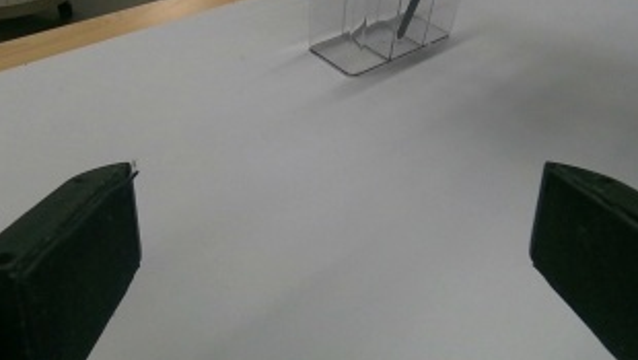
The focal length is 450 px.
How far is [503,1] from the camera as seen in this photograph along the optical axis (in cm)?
47.6

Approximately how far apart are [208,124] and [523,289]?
21.6cm

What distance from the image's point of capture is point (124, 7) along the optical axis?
5.699 ft

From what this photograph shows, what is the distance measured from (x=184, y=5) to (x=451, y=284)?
413 millimetres

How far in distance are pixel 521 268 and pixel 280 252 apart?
125 mm

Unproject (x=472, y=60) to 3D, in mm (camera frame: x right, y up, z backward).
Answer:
(130, 102, -386)

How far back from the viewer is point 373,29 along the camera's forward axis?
33.7 cm

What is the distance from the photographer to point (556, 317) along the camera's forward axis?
0.727 feet

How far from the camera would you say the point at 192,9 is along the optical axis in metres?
0.472

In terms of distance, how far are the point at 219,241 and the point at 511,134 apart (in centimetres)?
21.3

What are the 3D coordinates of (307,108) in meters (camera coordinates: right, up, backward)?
(-0.009, 0.053, -0.327)

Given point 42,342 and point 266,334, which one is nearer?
point 42,342

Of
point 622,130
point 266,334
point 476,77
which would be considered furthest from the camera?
point 476,77

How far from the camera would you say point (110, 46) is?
376 millimetres

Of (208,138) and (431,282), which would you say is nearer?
(431,282)

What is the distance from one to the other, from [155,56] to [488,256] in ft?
0.977

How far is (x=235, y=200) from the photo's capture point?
0.856 feet

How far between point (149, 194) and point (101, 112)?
0.312ft

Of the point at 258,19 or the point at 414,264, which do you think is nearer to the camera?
the point at 414,264

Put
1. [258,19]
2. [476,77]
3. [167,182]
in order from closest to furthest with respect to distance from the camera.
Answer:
[167,182] < [476,77] < [258,19]

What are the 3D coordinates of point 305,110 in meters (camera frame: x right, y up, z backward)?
(-0.010, 0.052, -0.326)

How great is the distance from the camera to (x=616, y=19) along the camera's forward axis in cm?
45.3

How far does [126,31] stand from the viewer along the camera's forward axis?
0.432 m
